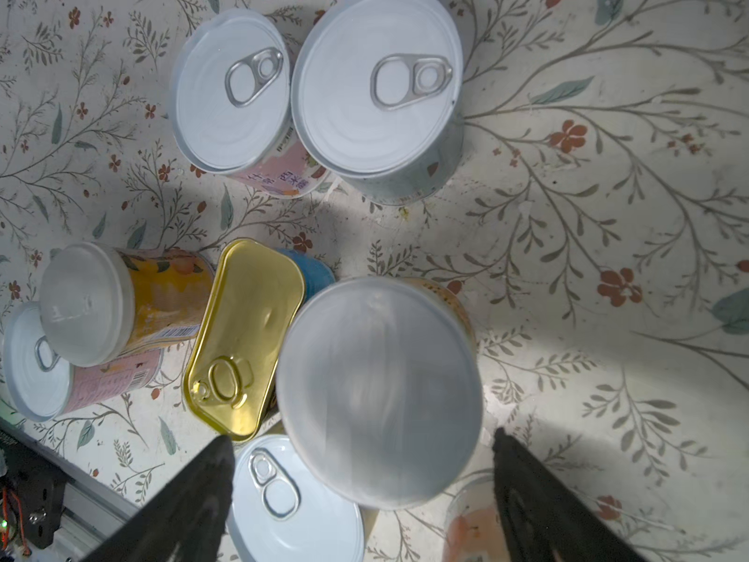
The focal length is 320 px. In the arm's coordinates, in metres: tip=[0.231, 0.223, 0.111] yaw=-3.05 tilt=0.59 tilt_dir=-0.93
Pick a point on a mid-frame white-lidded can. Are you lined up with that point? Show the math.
Mid-frame white-lidded can: pixel (380, 389)
Going straight down, the gripper lands at: (373, 436)
Error right in the image: about 0.002 m
Error up in the image: about 0.015 m
Image right, in the arm's axes = (cos(yaw), sin(yaw)) = (cos(-3.05), sin(-3.05)) = (-0.996, -0.091)
Image up, in the arm's axes = (-sin(yaw), cos(yaw)) = (0.091, -0.996)
Move = error right * image right + error up * image up = 0.002 * (-0.996, -0.091) + 0.015 * (0.091, -0.996) = (-0.001, -0.015) m
Target = tip + move = (0.231, 0.223) + (-0.001, -0.015) = (0.230, 0.208) m
Distance to move = sqrt((-0.001)^2 + (-0.015)^2) = 0.015 m
Lined up (within 0.02 m)? 0.015 < 0.02, so yes
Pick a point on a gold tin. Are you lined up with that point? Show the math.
Gold tin: pixel (244, 335)
Going straight down, the gripper lands at: (373, 436)
Error right in the image: about -0.084 m
Error up in the image: about 0.021 m
Image right, in the arm's axes = (cos(yaw), sin(yaw)) = (cos(-3.05), sin(-3.05)) = (-0.996, -0.091)
Image up, in the arm's axes = (-sin(yaw), cos(yaw)) = (0.091, -0.996)
Move = error right * image right + error up * image up = -0.084 * (-0.996, -0.091) + 0.021 * (0.091, -0.996) = (0.086, -0.013) m
Target = tip + move = (0.231, 0.223) + (0.086, -0.013) = (0.317, 0.210) m
Distance to move = sqrt(0.086^2 + (-0.013)^2) = 0.087 m
Lined up (within 0.02 m)? 0.087 >= 0.02, so no
